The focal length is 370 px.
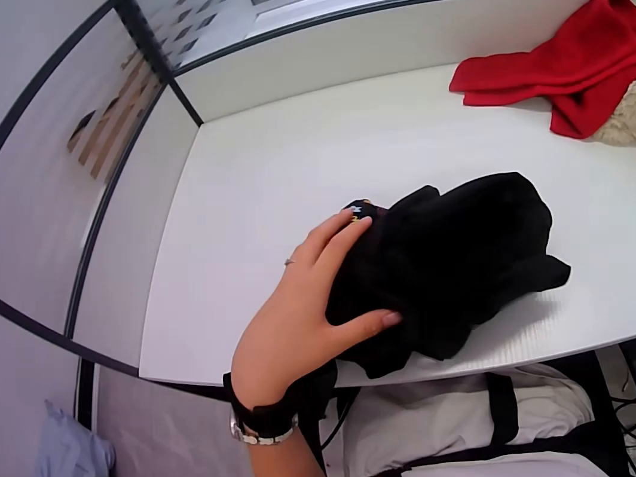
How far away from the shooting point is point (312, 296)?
293 mm

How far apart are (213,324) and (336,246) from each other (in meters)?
0.29

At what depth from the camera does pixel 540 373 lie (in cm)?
37.9

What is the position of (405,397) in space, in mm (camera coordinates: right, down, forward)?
(95, 192, 407)

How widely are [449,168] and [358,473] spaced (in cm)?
41.5

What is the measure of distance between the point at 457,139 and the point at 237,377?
1.342 ft

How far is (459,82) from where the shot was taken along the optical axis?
0.51m

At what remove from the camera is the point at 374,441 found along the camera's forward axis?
15.55 inches

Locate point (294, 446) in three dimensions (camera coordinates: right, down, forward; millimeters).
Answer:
(-35, 190, 305)

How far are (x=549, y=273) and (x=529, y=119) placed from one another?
27.3 centimetres

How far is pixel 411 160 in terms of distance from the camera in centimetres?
49.1

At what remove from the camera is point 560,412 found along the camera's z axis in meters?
0.32

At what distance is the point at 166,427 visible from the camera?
1247 mm

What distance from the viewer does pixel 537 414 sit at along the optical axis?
1.031 ft

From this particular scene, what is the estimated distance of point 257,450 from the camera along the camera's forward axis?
301 mm

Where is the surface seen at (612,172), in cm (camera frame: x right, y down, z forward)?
(37.0, -8.7, 35.4)
